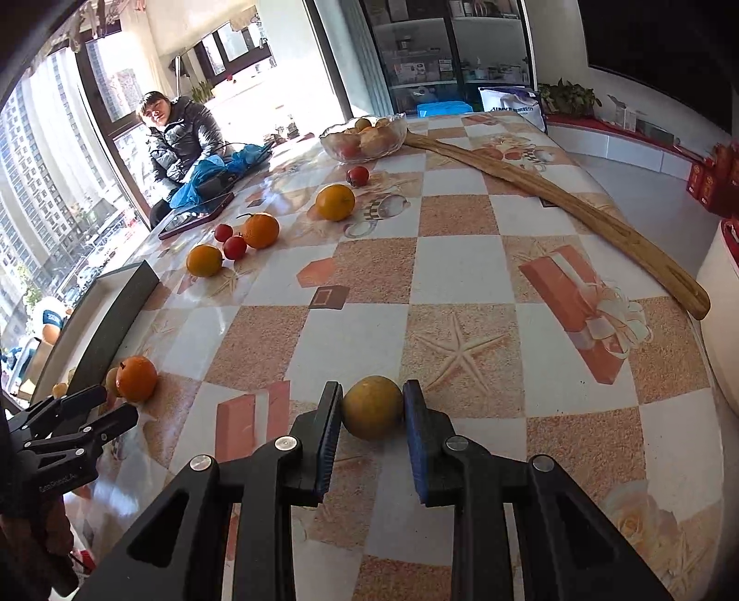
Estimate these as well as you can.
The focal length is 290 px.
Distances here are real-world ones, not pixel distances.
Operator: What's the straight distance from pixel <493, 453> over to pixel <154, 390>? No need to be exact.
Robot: roughly 9 in
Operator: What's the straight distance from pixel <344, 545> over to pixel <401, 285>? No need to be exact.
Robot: roughly 6 in
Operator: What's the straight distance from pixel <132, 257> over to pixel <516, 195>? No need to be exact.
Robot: roughly 24 in
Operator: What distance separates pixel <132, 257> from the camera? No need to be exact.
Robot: roughly 15 in
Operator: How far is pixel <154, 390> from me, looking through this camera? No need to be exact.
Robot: roughly 7 in
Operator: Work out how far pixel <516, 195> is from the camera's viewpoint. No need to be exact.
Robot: roughly 8 in
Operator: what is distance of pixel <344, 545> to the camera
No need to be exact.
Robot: roughly 3 in
